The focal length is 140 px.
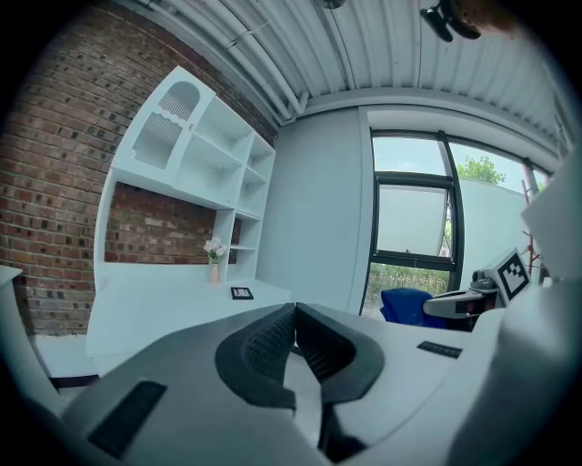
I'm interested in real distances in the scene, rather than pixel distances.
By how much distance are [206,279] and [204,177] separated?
2.410 feet

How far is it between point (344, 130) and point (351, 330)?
1708mm

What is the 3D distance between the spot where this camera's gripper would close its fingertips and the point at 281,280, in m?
1.291

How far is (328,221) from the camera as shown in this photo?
3.874 feet

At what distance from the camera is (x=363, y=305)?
1232 mm

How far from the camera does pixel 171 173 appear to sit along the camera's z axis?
0.486 m

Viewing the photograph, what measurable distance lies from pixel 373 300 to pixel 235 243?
1.491 metres

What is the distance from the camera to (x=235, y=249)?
1.221 m

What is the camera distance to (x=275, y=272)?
1375 mm

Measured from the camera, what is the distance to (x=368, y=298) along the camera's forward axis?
1.247m

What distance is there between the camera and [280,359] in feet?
0.260

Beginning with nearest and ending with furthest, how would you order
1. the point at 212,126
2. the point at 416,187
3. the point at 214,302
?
the point at 214,302
the point at 212,126
the point at 416,187

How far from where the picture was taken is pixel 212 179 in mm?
916

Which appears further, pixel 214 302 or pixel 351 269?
pixel 351 269

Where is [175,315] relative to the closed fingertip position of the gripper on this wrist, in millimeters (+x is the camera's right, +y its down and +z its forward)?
(-445, 245, 261)

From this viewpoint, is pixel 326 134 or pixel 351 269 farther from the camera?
pixel 326 134

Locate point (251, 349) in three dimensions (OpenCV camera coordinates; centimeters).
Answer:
(-2.3, 6.2, 6.0)

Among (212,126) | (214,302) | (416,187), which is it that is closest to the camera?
(214,302)

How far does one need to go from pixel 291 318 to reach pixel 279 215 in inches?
53.76

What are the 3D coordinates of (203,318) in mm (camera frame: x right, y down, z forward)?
(-339, 314, 417)

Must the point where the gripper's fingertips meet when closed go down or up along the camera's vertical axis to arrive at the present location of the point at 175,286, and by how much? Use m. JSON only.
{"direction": "down", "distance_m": 0.234}

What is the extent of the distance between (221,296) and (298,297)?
0.765 metres

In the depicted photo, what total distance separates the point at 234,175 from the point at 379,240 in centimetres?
145.0

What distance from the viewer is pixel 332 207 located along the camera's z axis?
1181 mm

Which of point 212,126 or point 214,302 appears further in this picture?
point 212,126

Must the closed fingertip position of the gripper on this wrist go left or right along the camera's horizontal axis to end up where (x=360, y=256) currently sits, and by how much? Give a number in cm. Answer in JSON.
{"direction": "right", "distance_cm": 52.7}

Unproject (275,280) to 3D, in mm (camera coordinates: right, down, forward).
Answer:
(-188, 473, 1363)
